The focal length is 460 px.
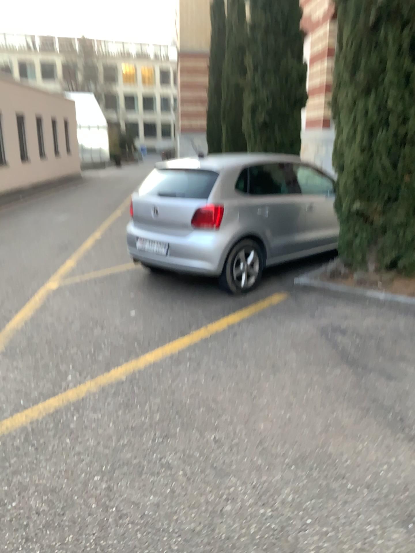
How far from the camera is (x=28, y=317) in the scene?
4.29 meters

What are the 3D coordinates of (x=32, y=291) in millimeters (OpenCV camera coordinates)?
(-1791, 218, 4750)

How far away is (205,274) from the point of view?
4613mm

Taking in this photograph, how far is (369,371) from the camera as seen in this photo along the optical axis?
3205 mm

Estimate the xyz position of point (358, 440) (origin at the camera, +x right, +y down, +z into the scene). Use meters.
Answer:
(0.81, 0.91, 2.47)

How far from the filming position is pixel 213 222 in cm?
463

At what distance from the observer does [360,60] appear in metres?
4.36

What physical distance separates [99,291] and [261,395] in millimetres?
2325

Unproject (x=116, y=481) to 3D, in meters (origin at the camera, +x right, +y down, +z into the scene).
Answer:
(-0.43, 1.01, 2.20)

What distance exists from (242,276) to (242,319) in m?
0.84

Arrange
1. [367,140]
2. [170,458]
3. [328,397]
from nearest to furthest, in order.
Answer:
1. [170,458]
2. [328,397]
3. [367,140]

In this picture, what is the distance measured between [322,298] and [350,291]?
0.91 feet

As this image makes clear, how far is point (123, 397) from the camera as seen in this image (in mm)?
2932

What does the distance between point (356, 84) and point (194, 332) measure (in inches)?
112

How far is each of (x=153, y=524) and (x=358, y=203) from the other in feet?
12.5

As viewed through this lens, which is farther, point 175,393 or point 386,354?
point 386,354

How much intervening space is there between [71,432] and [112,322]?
1.53 metres

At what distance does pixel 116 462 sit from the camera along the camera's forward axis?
92.0 inches

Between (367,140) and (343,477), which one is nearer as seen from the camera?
(343,477)

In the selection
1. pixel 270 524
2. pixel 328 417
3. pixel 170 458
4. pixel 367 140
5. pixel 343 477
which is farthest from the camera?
pixel 367 140

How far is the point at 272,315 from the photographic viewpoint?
4055 millimetres

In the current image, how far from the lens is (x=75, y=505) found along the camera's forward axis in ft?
6.72

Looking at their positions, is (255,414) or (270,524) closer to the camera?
(270,524)
